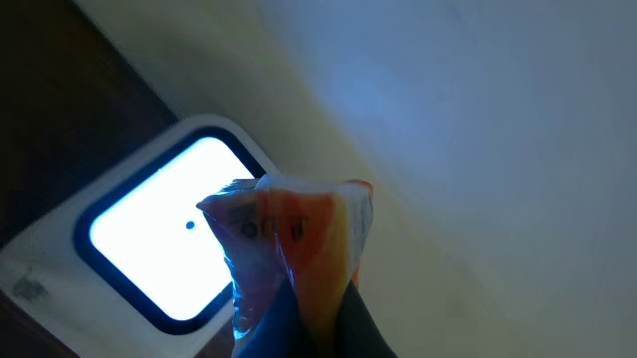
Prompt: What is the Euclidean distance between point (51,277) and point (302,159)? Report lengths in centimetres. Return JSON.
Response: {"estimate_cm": 14.7}

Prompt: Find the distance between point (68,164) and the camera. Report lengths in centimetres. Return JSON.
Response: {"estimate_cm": 19.5}

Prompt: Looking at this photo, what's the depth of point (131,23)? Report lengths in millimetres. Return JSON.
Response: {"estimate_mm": 226}

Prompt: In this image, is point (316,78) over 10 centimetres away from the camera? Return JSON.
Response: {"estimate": true}

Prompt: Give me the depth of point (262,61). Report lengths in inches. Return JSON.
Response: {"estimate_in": 7.7}

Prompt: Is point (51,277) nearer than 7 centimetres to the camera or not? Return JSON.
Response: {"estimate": false}

